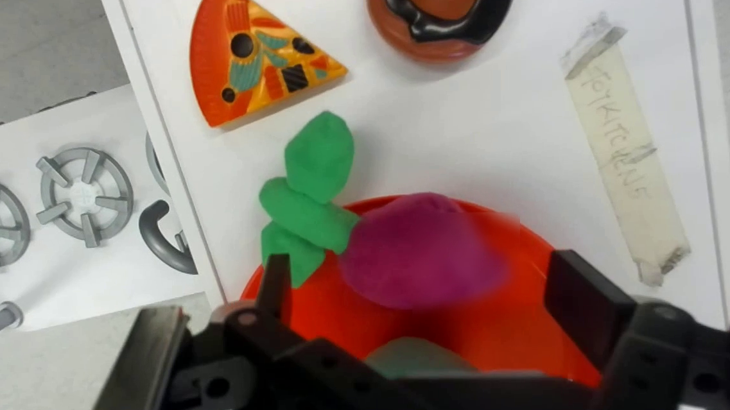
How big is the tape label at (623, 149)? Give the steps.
Physical size ≈ 12.4 cm
Edges: (587, 27), (662, 282)
Size in the image = √((662 - 587)² + (282 - 27)²) = 266 px
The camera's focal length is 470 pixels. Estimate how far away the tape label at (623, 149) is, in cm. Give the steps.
Distance from the camera = focal length × physical size / size in the image = 470 × 12.4 / 266 = 21.9 cm
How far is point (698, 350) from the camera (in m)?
0.106
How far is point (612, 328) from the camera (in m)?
0.127
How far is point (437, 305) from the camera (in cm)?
20.3
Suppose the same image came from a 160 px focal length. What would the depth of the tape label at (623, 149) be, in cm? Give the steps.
Distance from the camera = focal length × physical size / size in the image = 160 × 12.4 / 266 = 7.5 cm
